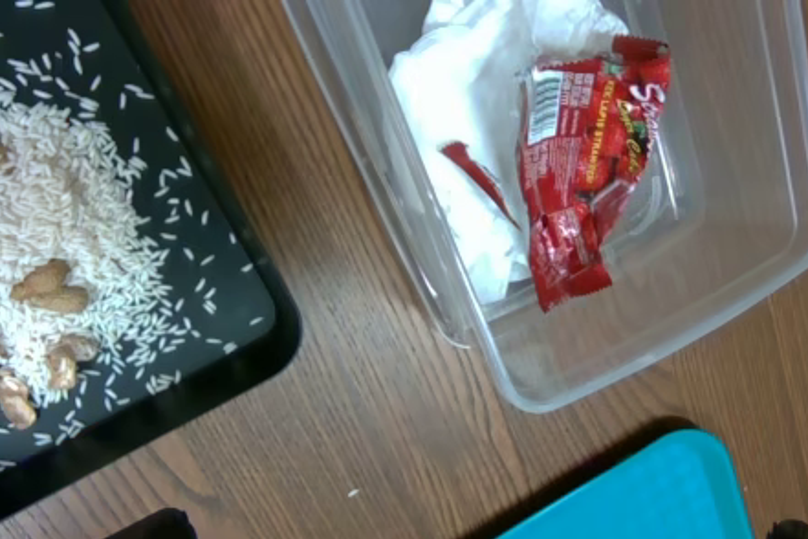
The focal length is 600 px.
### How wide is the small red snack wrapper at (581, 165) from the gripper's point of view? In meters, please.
The estimated width of the small red snack wrapper at (581, 165) is 0.060 m.

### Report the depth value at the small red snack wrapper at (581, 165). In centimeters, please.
The z-distance from the camera to the small red snack wrapper at (581, 165) is 28.3 cm.

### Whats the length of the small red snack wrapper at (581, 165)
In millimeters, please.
Tip to tip, the small red snack wrapper at (581, 165) measures about 121 mm.

